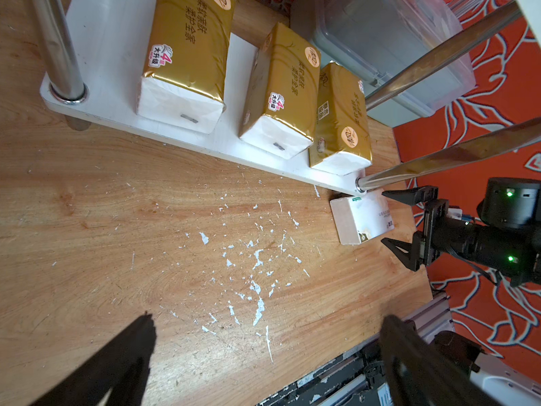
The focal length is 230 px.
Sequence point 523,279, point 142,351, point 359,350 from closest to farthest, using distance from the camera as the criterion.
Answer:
point 142,351 < point 523,279 < point 359,350

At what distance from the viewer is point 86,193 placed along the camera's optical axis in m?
0.267

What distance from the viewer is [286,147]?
0.325 m

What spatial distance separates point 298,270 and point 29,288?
0.358 meters

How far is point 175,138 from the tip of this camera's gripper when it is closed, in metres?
0.244

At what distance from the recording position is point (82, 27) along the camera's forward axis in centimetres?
23.8

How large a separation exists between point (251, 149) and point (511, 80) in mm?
695

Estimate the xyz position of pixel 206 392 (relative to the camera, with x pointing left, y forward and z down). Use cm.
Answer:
(8.5, 30.0, 23.2)

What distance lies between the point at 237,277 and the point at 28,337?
0.757 ft

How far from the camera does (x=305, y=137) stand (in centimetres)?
30.2

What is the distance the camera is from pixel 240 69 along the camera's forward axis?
0.350 meters

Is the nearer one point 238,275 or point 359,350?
point 238,275

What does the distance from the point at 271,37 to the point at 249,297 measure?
1.188 ft

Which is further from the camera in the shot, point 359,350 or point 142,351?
point 359,350

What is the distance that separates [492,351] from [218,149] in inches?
33.71

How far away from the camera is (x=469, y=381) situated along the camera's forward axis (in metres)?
0.063

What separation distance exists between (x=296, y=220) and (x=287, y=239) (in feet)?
0.137

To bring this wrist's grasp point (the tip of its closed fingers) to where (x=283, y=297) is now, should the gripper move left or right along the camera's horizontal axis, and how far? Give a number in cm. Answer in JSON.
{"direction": "right", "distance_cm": 2.4}

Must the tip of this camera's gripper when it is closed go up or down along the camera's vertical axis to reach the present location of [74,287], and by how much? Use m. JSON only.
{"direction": "down", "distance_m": 0.039}

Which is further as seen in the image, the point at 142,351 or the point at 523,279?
the point at 523,279

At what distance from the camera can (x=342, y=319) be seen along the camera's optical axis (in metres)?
0.458

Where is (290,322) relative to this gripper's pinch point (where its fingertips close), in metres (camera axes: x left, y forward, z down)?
(-0.036, 0.294, 0.140)

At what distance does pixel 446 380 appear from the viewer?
0.212 ft

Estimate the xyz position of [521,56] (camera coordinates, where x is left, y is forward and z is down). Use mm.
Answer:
(-599, 550, -327)

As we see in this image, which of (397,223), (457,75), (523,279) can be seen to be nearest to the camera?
(523,279)

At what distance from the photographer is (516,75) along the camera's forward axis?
0.560 m

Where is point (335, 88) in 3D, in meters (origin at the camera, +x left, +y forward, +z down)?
(-0.103, 0.360, -0.171)
